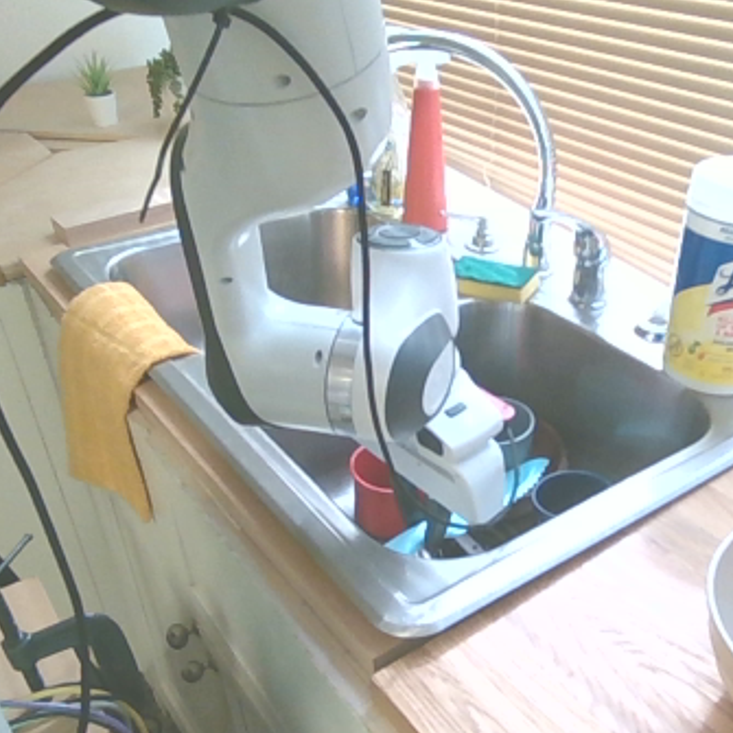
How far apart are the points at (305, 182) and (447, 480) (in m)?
0.340
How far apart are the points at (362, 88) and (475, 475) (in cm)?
34.8
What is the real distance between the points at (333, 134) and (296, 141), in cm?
2.3
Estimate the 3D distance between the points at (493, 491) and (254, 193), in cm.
35.7
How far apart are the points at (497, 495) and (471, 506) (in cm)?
2.9
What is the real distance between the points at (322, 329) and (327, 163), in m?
0.166
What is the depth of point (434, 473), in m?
0.777
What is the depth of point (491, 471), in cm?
74.3
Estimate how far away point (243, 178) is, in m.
0.474
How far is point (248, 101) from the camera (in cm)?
43.2
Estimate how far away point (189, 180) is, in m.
0.510
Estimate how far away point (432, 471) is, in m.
0.778
